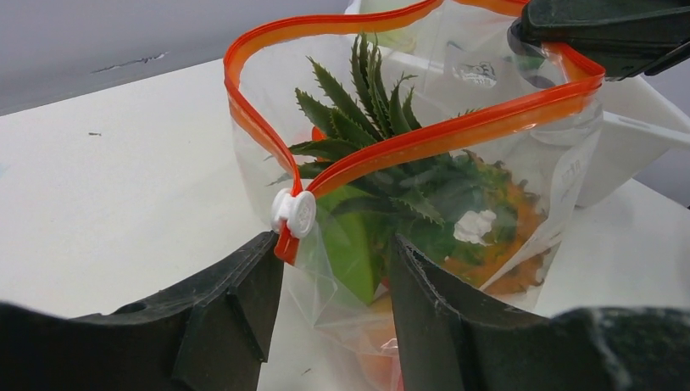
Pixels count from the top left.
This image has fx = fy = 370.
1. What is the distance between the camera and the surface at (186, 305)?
Its depth is about 7.5 cm.
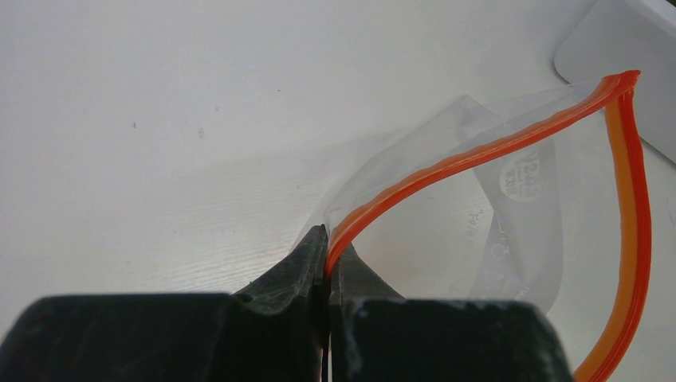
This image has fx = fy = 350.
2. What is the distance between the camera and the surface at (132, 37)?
Its depth is about 41.9 cm.
